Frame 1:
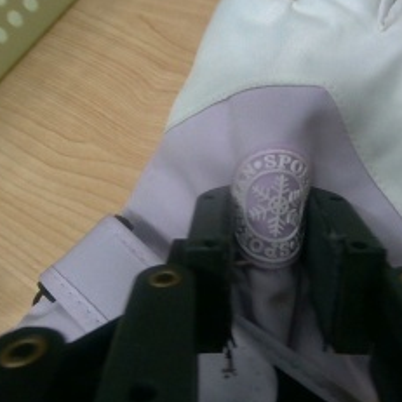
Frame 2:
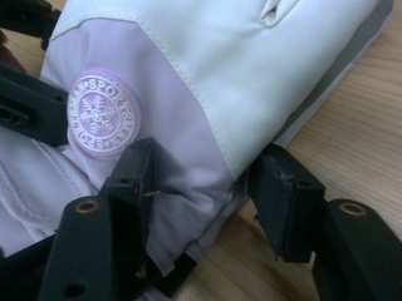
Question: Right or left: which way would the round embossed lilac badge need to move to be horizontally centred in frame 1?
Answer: left

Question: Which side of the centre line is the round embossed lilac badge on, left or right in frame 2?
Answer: left

